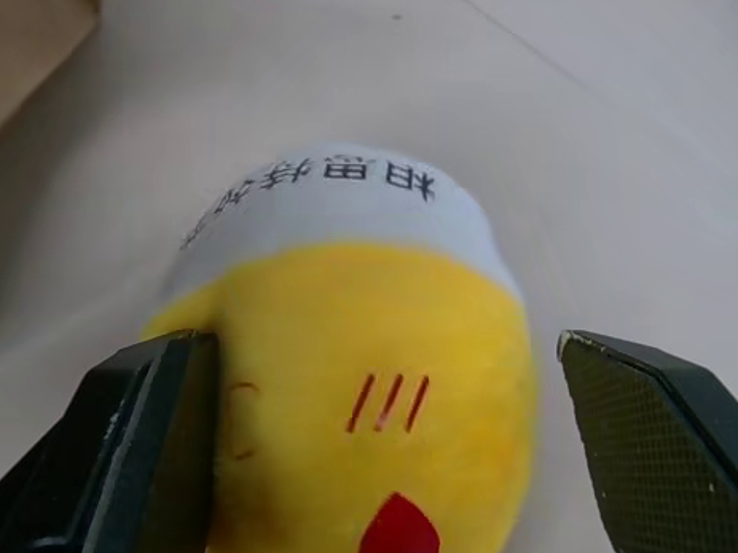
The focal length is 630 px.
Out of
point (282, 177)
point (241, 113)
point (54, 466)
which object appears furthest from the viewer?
point (241, 113)

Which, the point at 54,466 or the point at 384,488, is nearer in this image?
the point at 54,466

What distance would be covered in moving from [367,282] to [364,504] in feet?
0.099

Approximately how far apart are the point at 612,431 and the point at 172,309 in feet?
0.224

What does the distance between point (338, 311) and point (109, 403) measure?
0.033 m

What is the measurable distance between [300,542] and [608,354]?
5.1 cm

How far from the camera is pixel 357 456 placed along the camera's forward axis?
8.2 cm

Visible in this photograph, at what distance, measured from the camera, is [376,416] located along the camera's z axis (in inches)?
3.28

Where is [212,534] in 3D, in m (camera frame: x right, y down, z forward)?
(-0.021, 0.035, 0.084)

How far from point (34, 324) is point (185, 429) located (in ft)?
0.219

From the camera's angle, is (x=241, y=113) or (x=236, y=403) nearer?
(x=236, y=403)

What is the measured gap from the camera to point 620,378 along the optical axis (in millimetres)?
89

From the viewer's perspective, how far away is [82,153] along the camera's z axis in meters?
0.146

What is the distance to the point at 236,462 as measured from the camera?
0.275ft

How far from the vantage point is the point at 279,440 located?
0.271ft

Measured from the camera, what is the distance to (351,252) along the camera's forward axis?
0.305 feet

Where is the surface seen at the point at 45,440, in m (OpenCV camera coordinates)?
(-0.034, 0.017, 0.063)

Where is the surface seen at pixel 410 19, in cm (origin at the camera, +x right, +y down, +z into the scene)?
(1.5, -9.1, 22.8)

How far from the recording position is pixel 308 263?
0.092 meters

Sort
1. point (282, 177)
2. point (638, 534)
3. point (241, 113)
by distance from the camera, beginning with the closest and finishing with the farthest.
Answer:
point (638, 534) < point (282, 177) < point (241, 113)

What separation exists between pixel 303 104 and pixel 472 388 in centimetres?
12.0

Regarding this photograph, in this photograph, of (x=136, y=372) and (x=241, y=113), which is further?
(x=241, y=113)

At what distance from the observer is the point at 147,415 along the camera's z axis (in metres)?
0.066
